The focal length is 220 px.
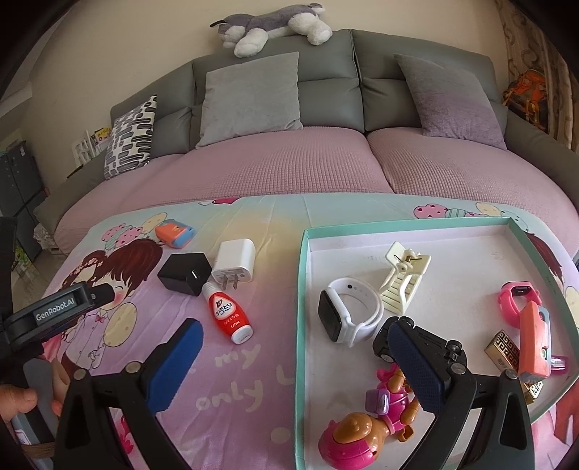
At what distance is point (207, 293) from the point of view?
0.208 meters

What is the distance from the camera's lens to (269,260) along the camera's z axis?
249 millimetres

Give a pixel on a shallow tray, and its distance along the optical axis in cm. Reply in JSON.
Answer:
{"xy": [302, 289], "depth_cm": 18.4}

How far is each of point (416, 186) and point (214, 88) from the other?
2.681ft

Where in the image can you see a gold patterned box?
(501, 349)

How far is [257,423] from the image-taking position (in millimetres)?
130

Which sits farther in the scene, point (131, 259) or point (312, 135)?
point (312, 135)

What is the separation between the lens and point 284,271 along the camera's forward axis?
234mm

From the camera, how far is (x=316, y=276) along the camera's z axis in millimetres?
220

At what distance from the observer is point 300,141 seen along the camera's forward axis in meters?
0.567

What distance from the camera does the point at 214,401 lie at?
0.477 ft

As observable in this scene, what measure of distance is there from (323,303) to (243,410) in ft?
0.354

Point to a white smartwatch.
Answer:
(349, 310)

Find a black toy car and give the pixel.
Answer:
(385, 347)

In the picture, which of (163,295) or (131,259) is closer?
(163,295)

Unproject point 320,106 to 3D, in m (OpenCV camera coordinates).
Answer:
(0.104, -0.570, 0.708)

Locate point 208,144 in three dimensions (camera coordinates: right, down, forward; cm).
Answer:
(-31.3, -41.1, 71.0)

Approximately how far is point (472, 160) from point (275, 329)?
1.959ft

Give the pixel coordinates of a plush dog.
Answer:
(271, 25)

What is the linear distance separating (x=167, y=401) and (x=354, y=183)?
0.410 meters

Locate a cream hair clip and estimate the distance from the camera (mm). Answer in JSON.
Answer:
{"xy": [404, 282], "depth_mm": 156}

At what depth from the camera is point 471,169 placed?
14.15 inches

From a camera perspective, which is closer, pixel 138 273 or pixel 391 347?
pixel 391 347
